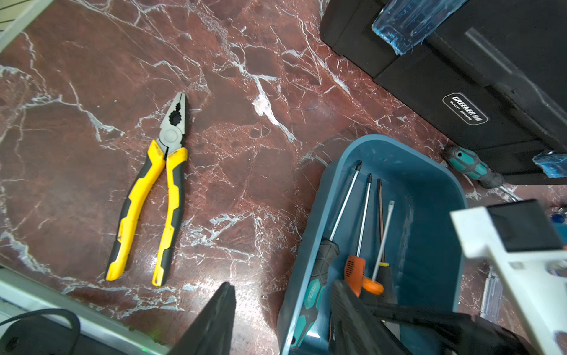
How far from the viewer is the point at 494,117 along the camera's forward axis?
0.766ft

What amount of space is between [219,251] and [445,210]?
0.260m

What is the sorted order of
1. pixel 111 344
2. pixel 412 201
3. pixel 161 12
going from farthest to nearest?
1. pixel 412 201
2. pixel 161 12
3. pixel 111 344

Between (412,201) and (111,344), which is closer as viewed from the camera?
(111,344)

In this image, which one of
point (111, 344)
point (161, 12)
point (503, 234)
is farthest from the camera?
point (161, 12)

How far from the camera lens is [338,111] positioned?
26.4cm

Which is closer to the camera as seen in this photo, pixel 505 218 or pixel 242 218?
pixel 505 218

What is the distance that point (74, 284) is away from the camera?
17.9cm

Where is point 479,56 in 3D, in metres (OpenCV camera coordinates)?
(0.181, -0.104, 0.182)

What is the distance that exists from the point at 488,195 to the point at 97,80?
1.782 ft

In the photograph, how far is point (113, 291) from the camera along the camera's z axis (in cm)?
18.5

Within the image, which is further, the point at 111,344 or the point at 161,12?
the point at 161,12

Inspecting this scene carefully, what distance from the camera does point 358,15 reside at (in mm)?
211

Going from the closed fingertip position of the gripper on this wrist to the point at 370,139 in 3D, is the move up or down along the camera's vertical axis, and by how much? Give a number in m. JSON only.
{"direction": "up", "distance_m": 0.085}

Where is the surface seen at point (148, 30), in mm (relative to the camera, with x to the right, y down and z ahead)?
(-147, -150, 217)

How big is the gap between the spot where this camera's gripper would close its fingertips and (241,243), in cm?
13.1

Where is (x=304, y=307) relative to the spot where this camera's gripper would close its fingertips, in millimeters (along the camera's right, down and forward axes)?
(21, 69, 99)

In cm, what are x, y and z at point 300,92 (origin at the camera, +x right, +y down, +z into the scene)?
(2.3, -10.0, 25.4)

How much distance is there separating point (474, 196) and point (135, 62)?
487 millimetres

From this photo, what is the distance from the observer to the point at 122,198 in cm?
19.5

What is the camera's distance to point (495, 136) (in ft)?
0.843

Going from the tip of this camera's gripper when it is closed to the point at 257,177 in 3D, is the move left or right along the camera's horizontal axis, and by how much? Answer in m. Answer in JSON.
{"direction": "left", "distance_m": 0.030}

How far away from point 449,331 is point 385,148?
0.146 meters

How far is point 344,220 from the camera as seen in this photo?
9.67 inches

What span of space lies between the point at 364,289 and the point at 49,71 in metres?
0.384

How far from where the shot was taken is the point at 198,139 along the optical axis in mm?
218

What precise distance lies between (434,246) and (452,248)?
0.018 metres
